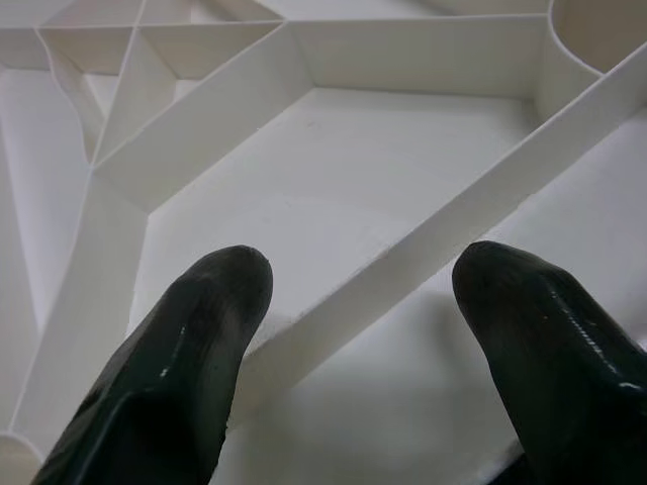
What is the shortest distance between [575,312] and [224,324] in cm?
5.7

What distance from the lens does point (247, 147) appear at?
0.195 metres

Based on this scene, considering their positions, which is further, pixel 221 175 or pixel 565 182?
pixel 221 175

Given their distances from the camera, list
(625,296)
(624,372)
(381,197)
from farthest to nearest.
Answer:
(381,197) > (625,296) > (624,372)

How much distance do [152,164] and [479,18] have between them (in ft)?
0.453

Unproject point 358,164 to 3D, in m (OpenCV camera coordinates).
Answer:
(0.012, -0.030, 0.164)

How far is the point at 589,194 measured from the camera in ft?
0.395

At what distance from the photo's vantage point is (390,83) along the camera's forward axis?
0.174 metres

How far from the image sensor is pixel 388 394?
113 mm

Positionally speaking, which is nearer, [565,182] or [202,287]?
[202,287]

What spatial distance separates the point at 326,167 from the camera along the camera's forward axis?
0.558 feet

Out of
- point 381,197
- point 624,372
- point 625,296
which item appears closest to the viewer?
point 624,372

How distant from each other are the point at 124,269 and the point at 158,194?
39mm

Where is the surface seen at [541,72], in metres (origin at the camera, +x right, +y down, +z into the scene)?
(0.071, -0.055, 0.136)

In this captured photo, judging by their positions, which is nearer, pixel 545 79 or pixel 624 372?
pixel 624 372

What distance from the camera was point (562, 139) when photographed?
0.391 feet

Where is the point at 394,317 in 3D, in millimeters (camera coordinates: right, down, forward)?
(20, 23, 121)

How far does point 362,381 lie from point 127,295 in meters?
0.104

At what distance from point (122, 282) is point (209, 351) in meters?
0.118

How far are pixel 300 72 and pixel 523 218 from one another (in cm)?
11.8

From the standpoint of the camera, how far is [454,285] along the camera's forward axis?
0.326ft

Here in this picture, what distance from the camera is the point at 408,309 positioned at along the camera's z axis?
0.121 m

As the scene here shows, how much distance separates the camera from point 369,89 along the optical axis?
182mm
